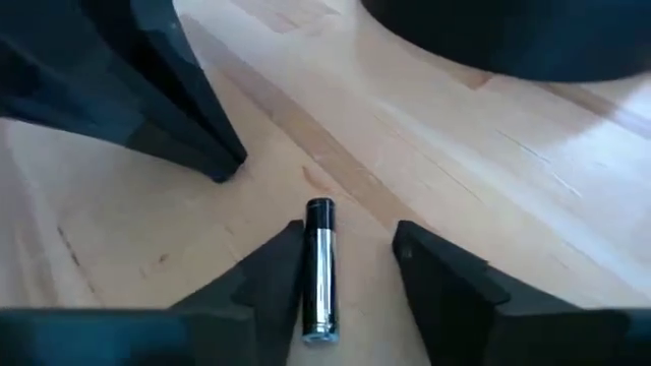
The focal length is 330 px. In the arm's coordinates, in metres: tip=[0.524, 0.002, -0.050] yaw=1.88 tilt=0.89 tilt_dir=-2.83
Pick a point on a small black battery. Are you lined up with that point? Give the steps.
Small black battery: pixel (317, 266)
Spot straight below the gripper: (356, 240)
Gap right in the image ≈ -0.013 m
Gap up in the image ≈ -0.011 m
Image right, in the arm's axes = (cos(yaw), sin(yaw)) = (cos(1.88), sin(1.88)) = (-0.304, 0.953)
Image up, in the arm's axes = (-sin(yaw), cos(yaw)) = (-0.953, -0.304)
Move = gap right × image right + gap up × image up = -0.013 × (-0.304, 0.953) + (-0.011) × (-0.953, -0.304) = (0.014, -0.009) m
Goal = tip + move = (0.524, 0.002) + (0.014, -0.009) = (0.538, -0.007) m
Length of the move = √(0.014² + (-0.009)²) = 0.017 m
Lined up (within 0.02 m)? 0.017 < 0.02, so yes
